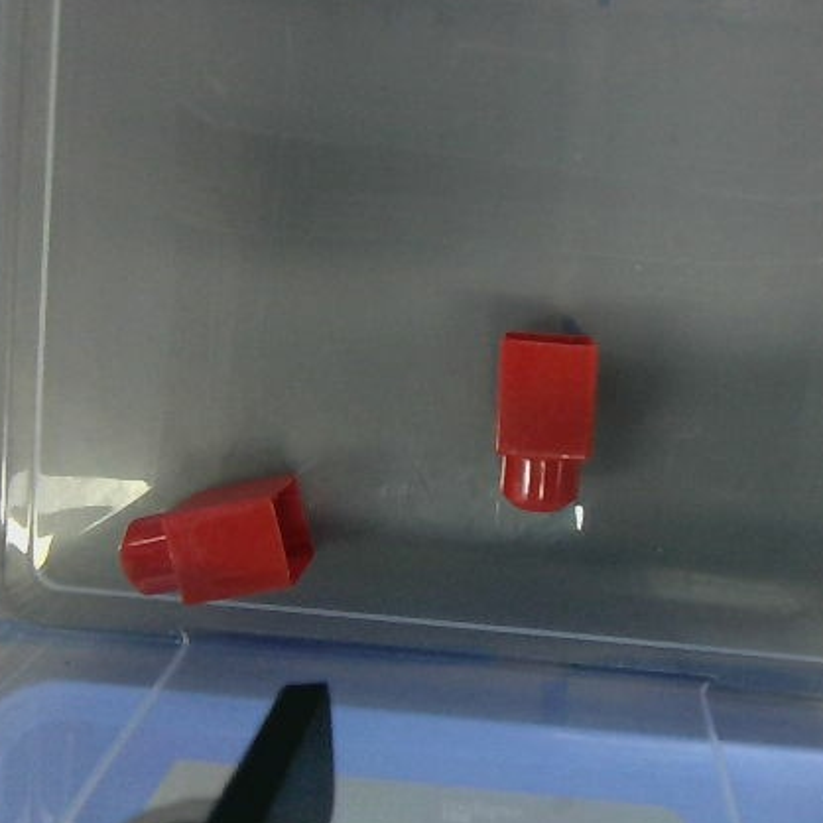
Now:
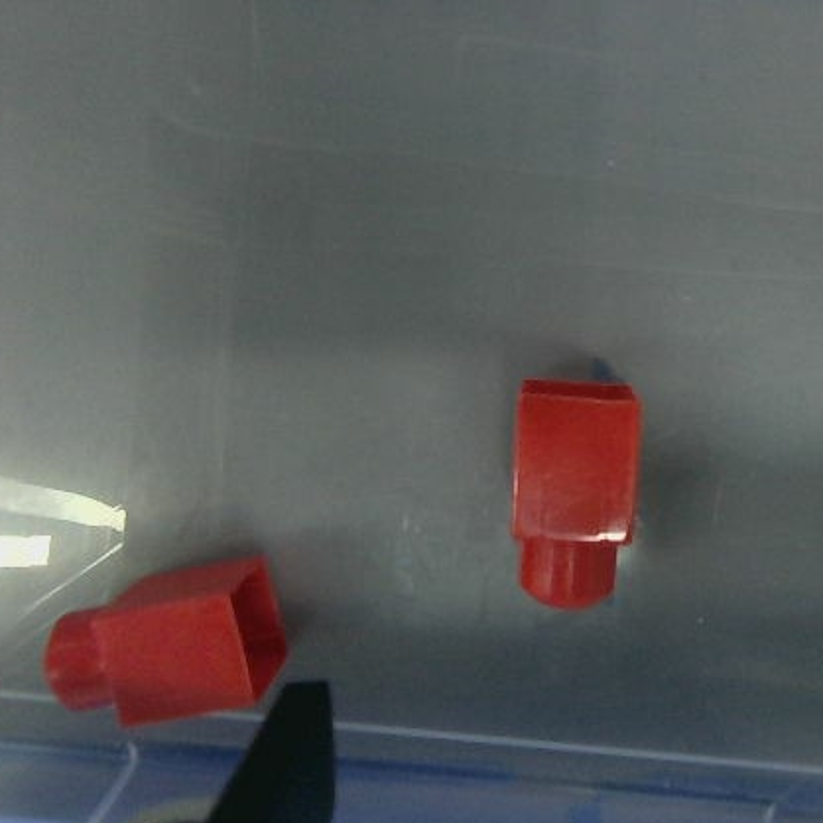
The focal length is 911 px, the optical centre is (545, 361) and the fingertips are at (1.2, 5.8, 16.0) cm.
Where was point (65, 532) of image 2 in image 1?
[131, 457]
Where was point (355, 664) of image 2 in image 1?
[367, 564]
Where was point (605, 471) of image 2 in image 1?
[571, 401]
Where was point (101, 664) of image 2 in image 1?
[169, 556]
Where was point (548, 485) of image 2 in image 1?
[524, 411]
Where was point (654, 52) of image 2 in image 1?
[613, 67]
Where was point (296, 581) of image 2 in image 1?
[321, 495]
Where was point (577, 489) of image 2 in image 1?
[548, 414]
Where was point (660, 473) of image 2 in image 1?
[617, 409]
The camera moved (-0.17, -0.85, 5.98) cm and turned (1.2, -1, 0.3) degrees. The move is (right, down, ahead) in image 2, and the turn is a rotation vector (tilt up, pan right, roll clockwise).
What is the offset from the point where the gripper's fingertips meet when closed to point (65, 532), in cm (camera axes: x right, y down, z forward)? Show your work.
Same point in image 1: (131, 457)
Lens distortion: small
Without the rotation = (131, 457) rotated by (-1.2, 1, -0.3) degrees = (150, 478)
Parallax in x = 150 - 65 = 85 px
Pixels from centre = 150 - 545 = -395 px
Depth = (focal length * move right - pixels from centre * move ahead) / parallax = (911 * (-0.17) - (-395) * 5.98) / 85 = (-154.87 - (-2362.1)) / 85 = 2207.23 / 85 = 26.0 cm
Right of the camera = (x - centre x) * depth / focal length = (65 - 545) * 26.0 / 911 = -13.7 cm
Down from the camera = (y - centre y) * depth / focal length = (532 - 361) * 26.0 / 911 = 4.9 cm
From the fingertips = (right, down, depth) - fingertips = (-13.7, 4.9, 26.0) - (1.2, 5.8, 16.0) = (-14.9, -0.9, 10.0) cm
Would the fingertips close on that exact spot? no
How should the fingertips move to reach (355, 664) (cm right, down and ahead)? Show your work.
Same point in image 1: (367, 564)
Lens distortion: small
Without the rotation = (367, 564) rotated by (-1.2, 1, -0.3) degrees = (384, 584)
Parallax in y = 584 - 664 = -80 px
Pixels from centre = 584 - 361 = 223 px
Depth = (focal length * move down - pixels from centre * move ahead) / parallax = (911 * (-0.85) - 223 * 5.98) / (-80) = (-774.35 - 1333.54) / (-80) = -2107.89 / (-80) = 26.3 cm
Right of the camera = (x - centre x) * depth / focal length = (355 - 545) * 26.3 / 911 = -5.5 cm
Down from the camera = (y - centre y) * depth / focal length = (664 - 361) * 26.3 / 911 = 8.7 cm
From the fingertips = (right, down, depth) - fingertips = (-5.5, 8.7, 26.3) - (1.2, 5.8, 16.0) = (-6.7, 2.9, 10.3) cm
Would the fingertips close on that exact spot? no
